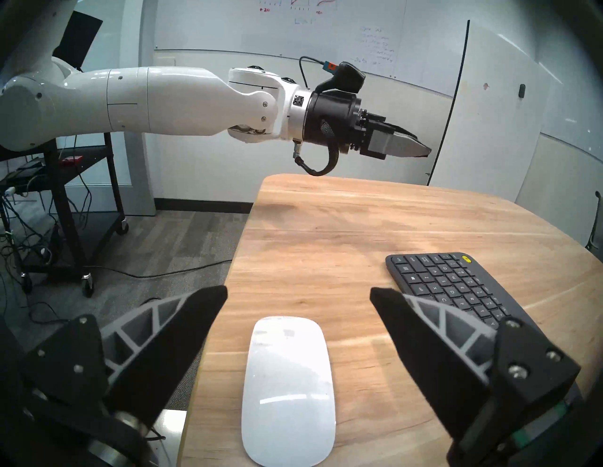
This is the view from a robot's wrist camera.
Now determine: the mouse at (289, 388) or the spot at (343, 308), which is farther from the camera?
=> The spot at (343, 308).
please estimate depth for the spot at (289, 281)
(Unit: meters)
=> 0.249 meters.
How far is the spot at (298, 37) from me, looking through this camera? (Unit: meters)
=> 1.433 meters.
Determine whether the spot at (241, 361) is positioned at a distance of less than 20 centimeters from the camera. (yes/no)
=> Yes.
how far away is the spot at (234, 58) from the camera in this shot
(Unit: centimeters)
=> 144.8 centimeters.
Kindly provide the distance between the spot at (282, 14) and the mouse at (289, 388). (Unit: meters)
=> 1.974 meters.
